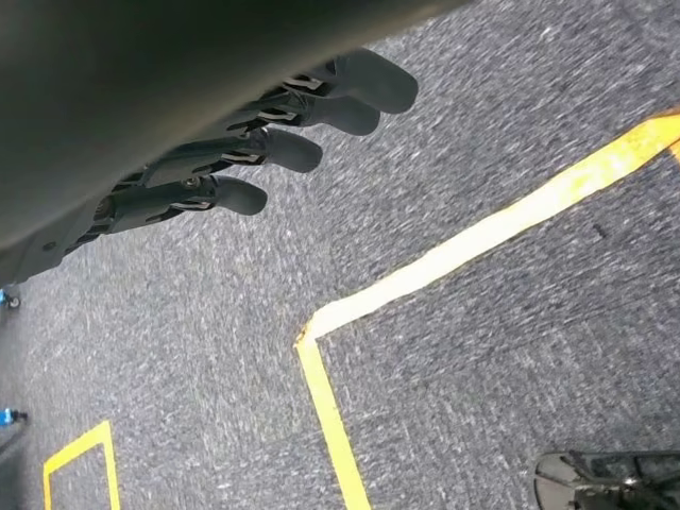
depth from camera for the spot at x=508, y=251
Use centimeters. Roughly is fine.
48
Tell me which of the spot at x=189, y=415 and the spot at x=630, y=41 is more distant from the lens.
spot at x=189, y=415
Would you say the spot at x=559, y=197 sits under 100 cm away from the camera?
Yes.
How far back from the lens is the spot at x=544, y=159 in centimeters? Roughly is fine.
47
What depth would a depth sensor at the camera report for the spot at x=584, y=34 in centimeters? Roughly is fine.
46
